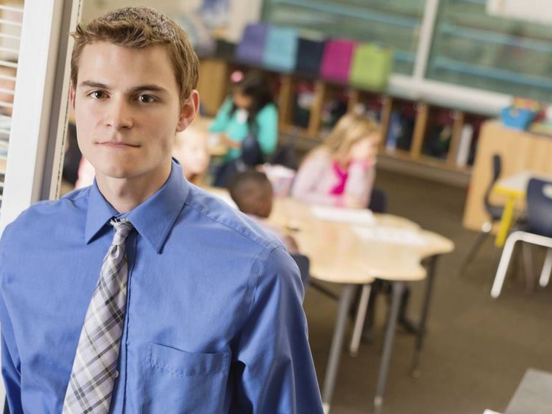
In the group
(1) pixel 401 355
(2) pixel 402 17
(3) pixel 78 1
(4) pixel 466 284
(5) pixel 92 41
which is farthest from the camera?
(2) pixel 402 17

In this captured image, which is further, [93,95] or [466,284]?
[466,284]

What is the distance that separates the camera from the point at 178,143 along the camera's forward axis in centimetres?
525

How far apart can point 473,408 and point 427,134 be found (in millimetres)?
6113

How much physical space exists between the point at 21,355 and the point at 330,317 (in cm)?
393

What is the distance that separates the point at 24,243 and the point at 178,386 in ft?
1.29

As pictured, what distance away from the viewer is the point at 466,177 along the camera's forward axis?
10047 millimetres

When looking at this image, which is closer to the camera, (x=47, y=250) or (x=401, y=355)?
(x=47, y=250)

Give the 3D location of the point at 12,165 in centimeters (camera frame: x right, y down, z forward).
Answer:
(-55, -9, 190)

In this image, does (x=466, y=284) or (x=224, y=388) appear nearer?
(x=224, y=388)

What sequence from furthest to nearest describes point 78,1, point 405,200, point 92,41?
point 405,200 > point 78,1 > point 92,41

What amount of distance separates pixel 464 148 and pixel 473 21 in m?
1.68

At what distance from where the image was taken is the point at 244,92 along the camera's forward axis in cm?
663

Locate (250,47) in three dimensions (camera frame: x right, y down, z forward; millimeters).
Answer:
(-309, -1897, 10887)

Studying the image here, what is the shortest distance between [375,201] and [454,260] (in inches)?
76.2

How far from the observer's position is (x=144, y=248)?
5.25ft

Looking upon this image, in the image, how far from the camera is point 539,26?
10.3 m

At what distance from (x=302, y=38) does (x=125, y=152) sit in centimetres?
948

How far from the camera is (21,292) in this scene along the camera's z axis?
1649mm

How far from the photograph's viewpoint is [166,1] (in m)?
11.0

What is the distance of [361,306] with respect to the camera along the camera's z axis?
4991 millimetres

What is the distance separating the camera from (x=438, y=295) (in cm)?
632

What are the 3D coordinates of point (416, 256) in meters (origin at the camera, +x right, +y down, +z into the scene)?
(0.71, 0.25, 4.59)
